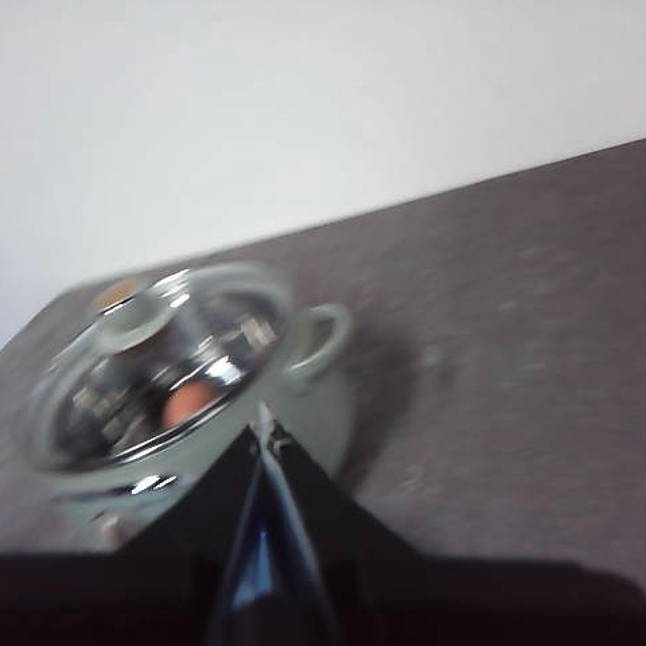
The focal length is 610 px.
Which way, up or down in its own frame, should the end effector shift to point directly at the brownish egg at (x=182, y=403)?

down

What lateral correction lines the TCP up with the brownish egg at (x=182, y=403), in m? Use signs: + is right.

-0.066

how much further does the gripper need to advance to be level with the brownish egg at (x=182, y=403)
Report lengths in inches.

12.6

